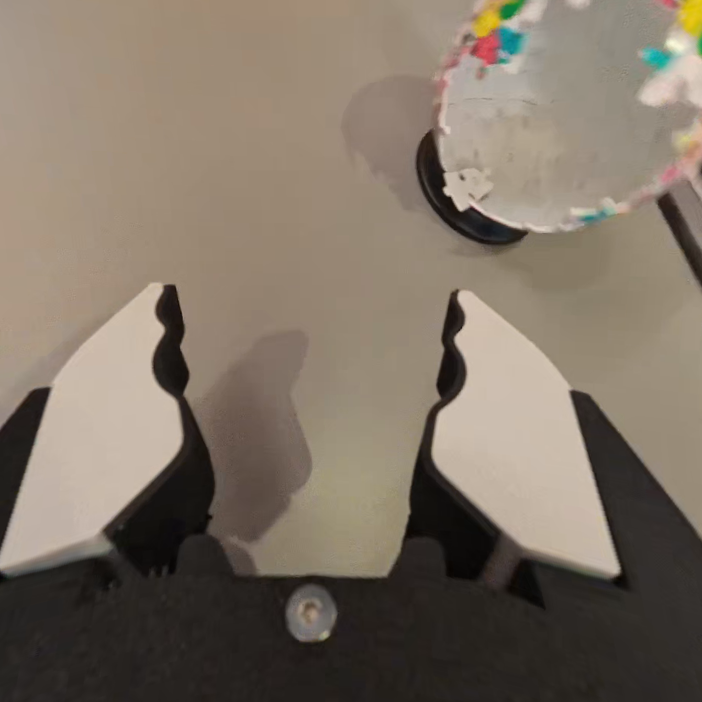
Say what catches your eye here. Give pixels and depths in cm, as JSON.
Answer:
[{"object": "ball", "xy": [575, 101], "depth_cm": 17.4}]

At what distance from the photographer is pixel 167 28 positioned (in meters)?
0.217

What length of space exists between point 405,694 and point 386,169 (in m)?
0.253

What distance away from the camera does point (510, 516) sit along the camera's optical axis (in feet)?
0.224

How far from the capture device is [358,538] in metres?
0.195

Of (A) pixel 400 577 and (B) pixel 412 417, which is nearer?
(A) pixel 400 577

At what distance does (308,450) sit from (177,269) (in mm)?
104

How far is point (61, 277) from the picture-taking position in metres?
0.169

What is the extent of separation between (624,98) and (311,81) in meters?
0.167

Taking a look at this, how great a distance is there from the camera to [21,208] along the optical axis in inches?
6.62

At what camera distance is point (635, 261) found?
1.039 feet

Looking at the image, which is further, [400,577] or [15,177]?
[15,177]

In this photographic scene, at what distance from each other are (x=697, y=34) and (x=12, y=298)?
0.913 feet

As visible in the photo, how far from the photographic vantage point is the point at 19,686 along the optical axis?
4.3 centimetres

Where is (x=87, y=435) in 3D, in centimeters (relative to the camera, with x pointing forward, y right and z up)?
(7.2, -4.7, -1.5)

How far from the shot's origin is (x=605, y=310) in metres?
0.292

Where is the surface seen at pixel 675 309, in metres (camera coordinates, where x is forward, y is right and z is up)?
(0.319, 0.226, 0.032)
